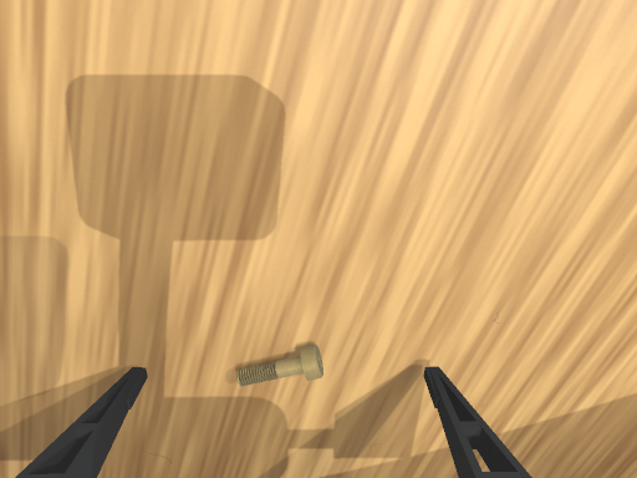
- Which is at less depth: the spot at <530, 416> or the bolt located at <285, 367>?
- the bolt located at <285, 367>
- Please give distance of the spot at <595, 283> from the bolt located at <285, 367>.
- 11 cm
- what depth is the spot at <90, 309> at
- 13 cm
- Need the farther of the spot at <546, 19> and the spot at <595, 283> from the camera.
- the spot at <595, 283>
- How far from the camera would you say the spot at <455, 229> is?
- 12 cm
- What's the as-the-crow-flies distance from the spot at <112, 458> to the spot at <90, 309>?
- 7 cm
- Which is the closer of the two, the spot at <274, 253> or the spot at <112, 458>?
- the spot at <274, 253>
